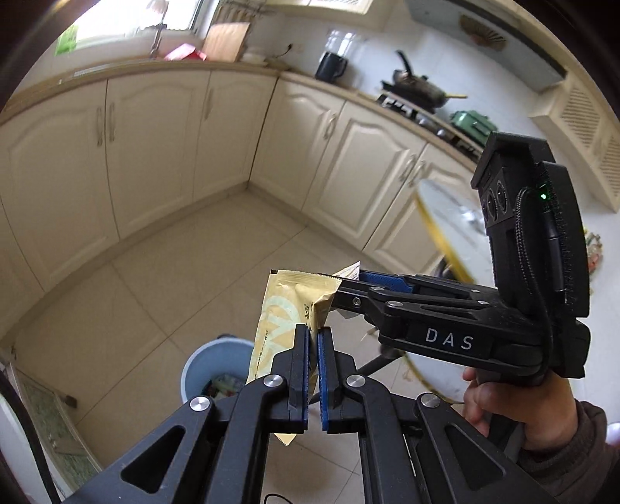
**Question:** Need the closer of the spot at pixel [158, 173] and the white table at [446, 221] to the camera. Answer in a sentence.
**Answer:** Of the spot at pixel [158, 173] and the white table at [446, 221], the shallower in depth is the white table at [446, 221].

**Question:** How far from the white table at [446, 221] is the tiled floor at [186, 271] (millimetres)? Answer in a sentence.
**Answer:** The white table at [446, 221] lies at a distance from the tiled floor at [186, 271] of about 941 mm.

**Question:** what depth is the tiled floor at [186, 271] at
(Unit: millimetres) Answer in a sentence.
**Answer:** The tiled floor at [186, 271] sits 927 mm from the camera.

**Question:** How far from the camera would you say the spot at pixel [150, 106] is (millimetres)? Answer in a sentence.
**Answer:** The camera is separated from the spot at pixel [150, 106] by 537 mm.

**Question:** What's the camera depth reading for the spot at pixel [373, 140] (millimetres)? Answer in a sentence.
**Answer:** The spot at pixel [373, 140] is at a depth of 1012 mm.

